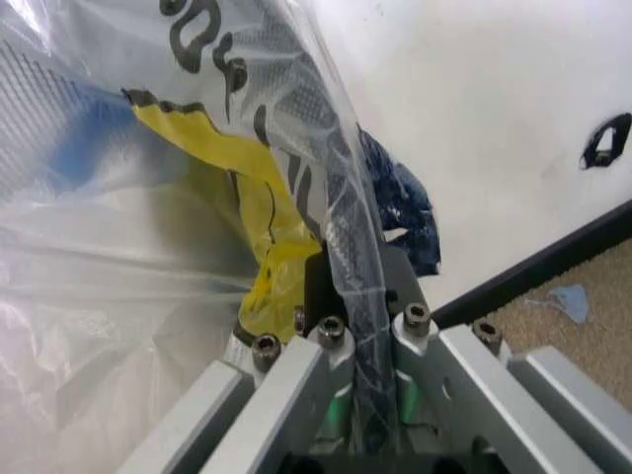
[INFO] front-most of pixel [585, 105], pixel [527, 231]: pixel [585, 105]
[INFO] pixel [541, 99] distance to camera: 0.364 m
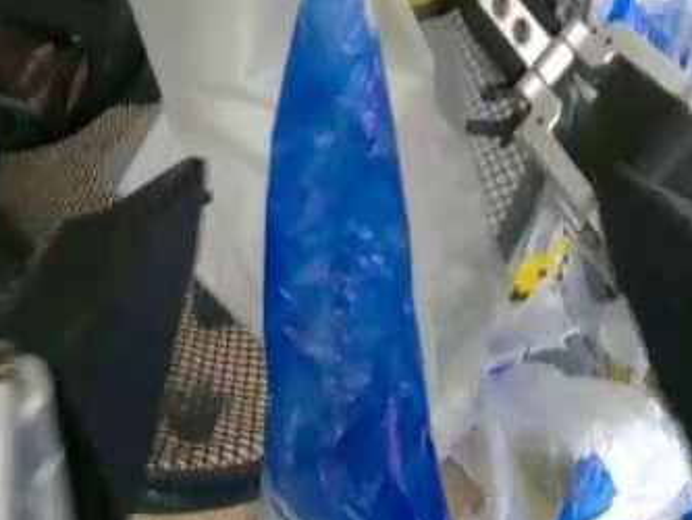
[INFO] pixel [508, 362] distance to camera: 0.687 m
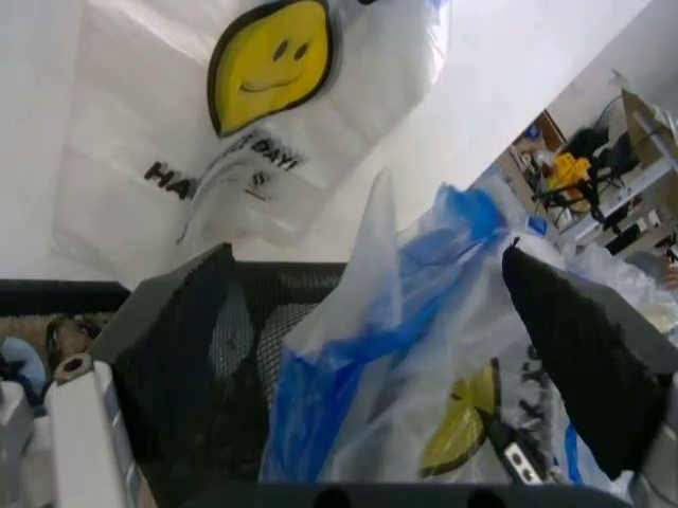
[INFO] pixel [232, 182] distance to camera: 0.390 m
